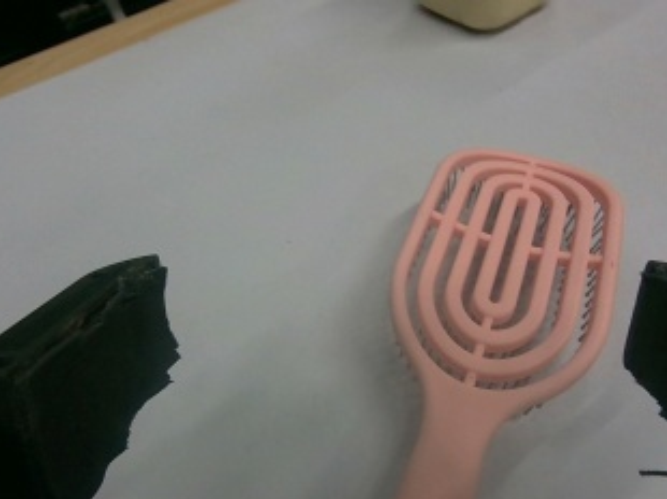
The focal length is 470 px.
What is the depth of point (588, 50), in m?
0.298
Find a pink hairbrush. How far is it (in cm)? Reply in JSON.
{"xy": [502, 289], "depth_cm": 16.4}
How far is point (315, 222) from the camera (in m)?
0.233
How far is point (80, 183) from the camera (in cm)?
26.9
